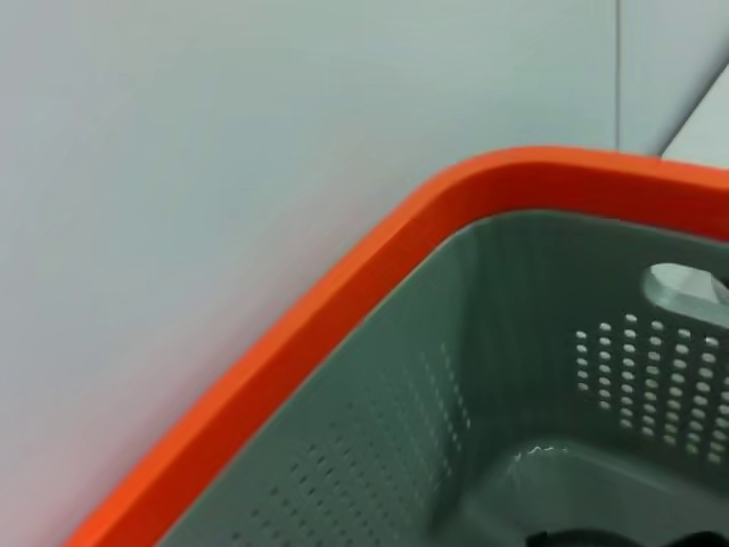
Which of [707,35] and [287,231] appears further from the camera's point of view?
[707,35]

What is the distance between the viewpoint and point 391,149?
0.271m

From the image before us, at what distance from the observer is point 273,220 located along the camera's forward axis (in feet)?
0.775

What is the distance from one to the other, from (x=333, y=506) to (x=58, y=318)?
142 millimetres

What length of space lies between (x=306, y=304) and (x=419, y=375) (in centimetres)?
7.9

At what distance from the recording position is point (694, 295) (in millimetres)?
268

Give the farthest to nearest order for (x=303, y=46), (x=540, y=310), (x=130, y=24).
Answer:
(x=540, y=310) → (x=303, y=46) → (x=130, y=24)

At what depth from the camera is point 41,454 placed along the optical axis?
0.199m

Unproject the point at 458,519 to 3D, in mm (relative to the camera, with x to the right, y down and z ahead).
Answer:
(53, 126, 364)

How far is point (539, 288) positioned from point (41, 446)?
19.3 centimetres

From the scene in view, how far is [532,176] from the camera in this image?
0.250 m

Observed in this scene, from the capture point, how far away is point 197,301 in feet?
0.731

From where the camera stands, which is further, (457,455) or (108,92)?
(457,455)

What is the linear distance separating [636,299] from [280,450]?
0.148 meters

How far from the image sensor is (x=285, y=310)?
10.07 inches

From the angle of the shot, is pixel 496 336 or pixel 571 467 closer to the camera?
pixel 496 336

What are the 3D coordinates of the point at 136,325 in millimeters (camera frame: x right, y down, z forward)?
(-66, 14, 208)

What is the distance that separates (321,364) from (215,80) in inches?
3.95

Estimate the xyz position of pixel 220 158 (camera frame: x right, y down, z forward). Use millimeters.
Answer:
(-41, -36, 210)

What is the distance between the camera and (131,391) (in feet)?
0.708

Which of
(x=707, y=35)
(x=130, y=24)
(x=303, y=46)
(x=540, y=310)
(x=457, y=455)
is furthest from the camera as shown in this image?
(x=707, y=35)

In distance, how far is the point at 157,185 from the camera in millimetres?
197

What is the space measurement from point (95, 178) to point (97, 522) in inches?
3.87
